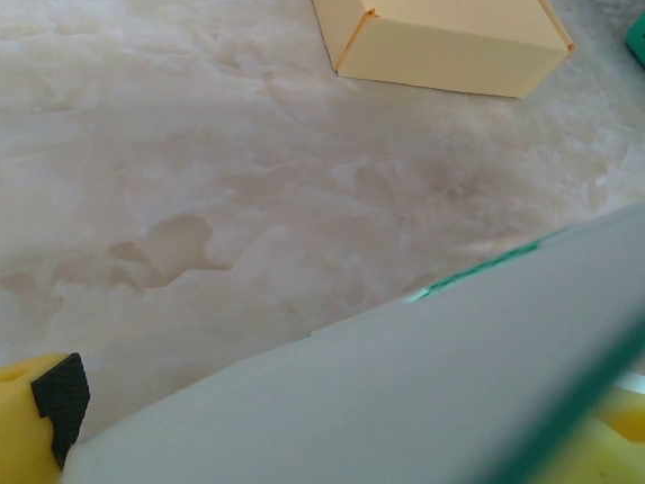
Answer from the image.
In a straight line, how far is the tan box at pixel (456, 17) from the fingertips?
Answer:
0.230 metres
